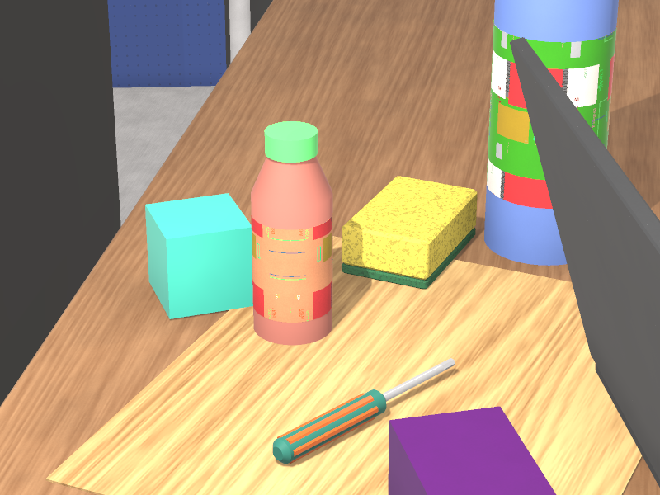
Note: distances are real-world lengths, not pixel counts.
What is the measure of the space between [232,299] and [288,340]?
0.057 metres

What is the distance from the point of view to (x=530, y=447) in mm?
866

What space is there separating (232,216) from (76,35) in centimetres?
66.2

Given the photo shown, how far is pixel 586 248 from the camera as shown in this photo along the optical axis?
0.816 m

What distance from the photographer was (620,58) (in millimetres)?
1427

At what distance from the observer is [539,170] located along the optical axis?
103.6 centimetres

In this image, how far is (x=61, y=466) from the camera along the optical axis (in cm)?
84.9

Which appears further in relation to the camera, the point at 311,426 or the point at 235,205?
the point at 235,205

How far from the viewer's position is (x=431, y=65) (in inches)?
55.54

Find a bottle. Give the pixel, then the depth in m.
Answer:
(292, 238), 0.935 m

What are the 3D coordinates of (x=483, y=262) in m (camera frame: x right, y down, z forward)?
(0.099, 0.010, 1.067)

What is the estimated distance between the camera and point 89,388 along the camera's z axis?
0.922 m

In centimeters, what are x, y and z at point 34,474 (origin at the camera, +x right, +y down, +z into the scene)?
(-15.1, 11.6, 84.5)

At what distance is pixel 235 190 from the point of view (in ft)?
3.844

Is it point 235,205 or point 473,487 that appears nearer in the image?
point 473,487

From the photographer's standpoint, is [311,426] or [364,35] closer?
[311,426]

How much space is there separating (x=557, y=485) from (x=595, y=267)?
4.48 inches

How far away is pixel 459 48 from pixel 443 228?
448mm

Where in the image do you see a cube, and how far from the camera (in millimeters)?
(200, 255), 983 millimeters
